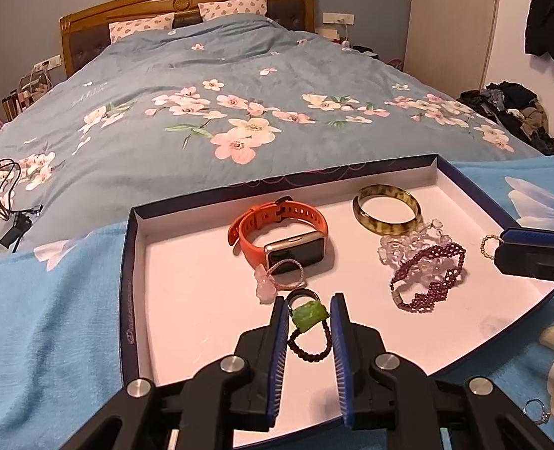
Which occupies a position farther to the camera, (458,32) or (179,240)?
(458,32)

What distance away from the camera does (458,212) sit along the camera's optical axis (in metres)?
0.262

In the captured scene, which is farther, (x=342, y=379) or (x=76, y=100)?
(x=76, y=100)

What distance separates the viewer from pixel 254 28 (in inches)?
59.59

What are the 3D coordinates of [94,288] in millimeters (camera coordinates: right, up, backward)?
(-141, -48, -203)

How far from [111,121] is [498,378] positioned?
28.67 inches

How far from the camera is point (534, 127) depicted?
1.111m

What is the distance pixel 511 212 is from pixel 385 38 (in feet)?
8.099

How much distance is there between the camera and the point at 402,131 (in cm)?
59.1

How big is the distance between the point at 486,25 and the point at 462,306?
206.9 cm

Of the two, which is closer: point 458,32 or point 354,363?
point 354,363

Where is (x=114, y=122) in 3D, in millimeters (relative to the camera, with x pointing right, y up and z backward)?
(-339, 208, -549)

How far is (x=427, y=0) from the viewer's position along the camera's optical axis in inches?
66.45

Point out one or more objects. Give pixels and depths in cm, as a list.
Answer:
- shallow tray (130,283): 18.4 cm
- green stone (308,312): 12.3 cm

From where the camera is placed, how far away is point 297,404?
0.480ft

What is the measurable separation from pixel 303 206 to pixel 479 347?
0.540 ft

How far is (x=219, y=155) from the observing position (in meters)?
0.453

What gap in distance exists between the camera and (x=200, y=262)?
0.738ft
